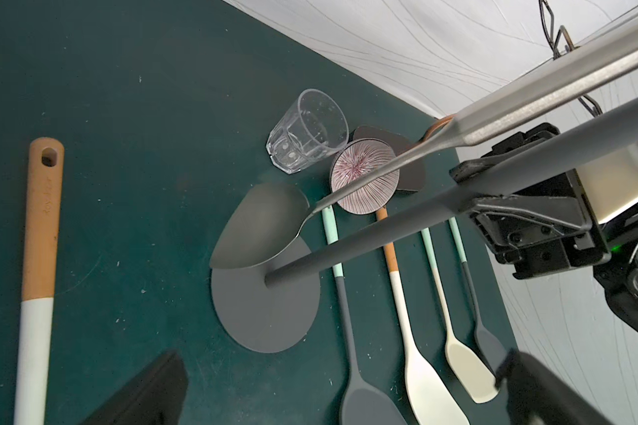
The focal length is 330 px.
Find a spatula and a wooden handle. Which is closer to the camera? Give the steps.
Spatula: pixel (441, 417), depth ≈ 44.4 cm
Wooden handle: pixel (45, 153), depth ≈ 27.7 cm
Comparison: 27.7 < 44.4
Answer: wooden handle
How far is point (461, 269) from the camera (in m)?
0.694
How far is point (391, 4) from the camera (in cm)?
58.8
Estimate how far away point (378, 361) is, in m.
0.451
